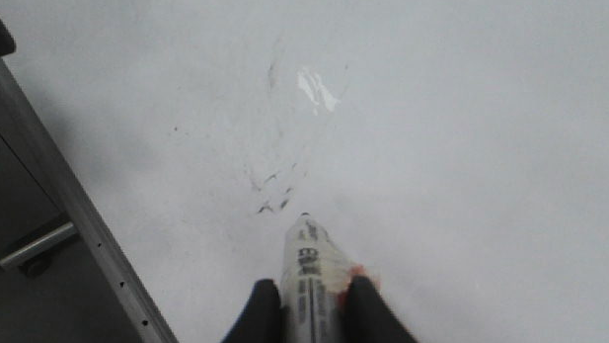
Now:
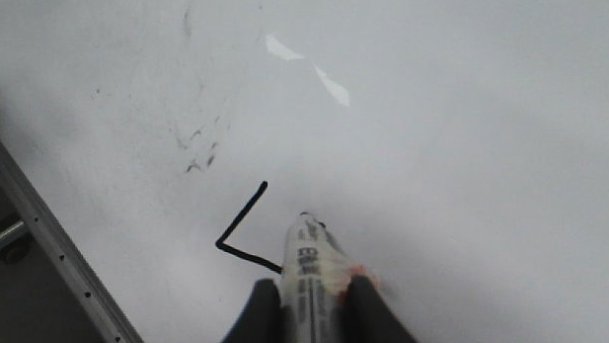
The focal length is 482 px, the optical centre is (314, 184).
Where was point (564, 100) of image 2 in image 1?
out of view
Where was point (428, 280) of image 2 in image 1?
[503, 340]
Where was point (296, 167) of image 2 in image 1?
[371, 218]
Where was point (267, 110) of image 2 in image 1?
[345, 161]
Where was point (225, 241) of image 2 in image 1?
hidden
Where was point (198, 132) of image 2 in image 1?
[274, 177]
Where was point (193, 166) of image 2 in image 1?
[266, 208]
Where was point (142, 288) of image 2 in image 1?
[202, 321]
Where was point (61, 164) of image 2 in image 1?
[131, 194]
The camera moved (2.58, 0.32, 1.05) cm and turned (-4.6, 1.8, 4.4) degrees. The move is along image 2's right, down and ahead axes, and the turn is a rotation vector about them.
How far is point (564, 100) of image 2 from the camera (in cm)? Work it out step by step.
Same point in image 1: out of view, so can't triangulate
Depth by eye ~ 14.7 cm
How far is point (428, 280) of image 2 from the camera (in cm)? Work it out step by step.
Same point in image 1: (503, 340)
Lens distortion: small
With the camera's turn undone = (503, 340) rotated by (4.6, -1.8, -4.4) degrees = (492, 283)
Parallax in x = 492 - 428 = 64 px
Pixels from centre = 492 - 314 = 178 px
Depth = (focal length * move right - pixels from centre * move ahead) / parallax = (482 * 2.58 - 178 * 1.05) / 64 = (1243.56 - 186.9) / 64 = 1056.66 / 64 = 16.5 cm
